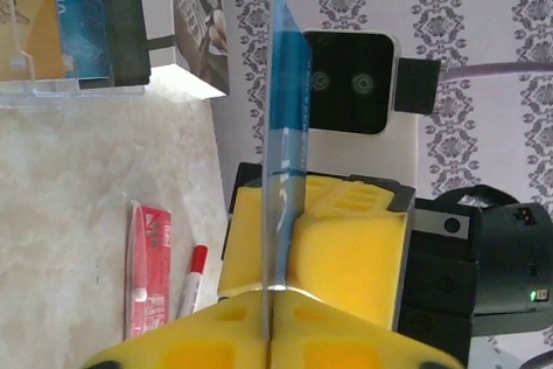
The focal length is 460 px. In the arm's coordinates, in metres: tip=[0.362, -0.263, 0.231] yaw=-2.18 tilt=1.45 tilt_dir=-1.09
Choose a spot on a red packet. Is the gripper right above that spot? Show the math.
Red packet: at (147, 265)
Going straight down, the gripper lands: left of the picture
Error right in the picture ~ 0.288 m
Error up in the picture ~ 0.134 m
Picture right, in the arm's axes = (cos(yaw), sin(yaw)) = (cos(-2.18), sin(-2.18)) = (-0.572, -0.820)
Picture up, in the arm's axes = (-sin(yaw), cos(yaw)) = (0.820, -0.572)
Move = error right * picture right + error up * picture up = 0.288 * (-0.572, -0.820) + 0.134 * (0.820, -0.572) = (-0.055, -0.313) m
Goal = tip + move = (0.362, -0.263) + (-0.055, -0.313) = (0.307, -0.576) m
Distance to move = sqrt((-0.055)**2 + (-0.313)**2) = 0.318 m
Lined up (within 0.02 m)? 0.318 >= 0.02, so no
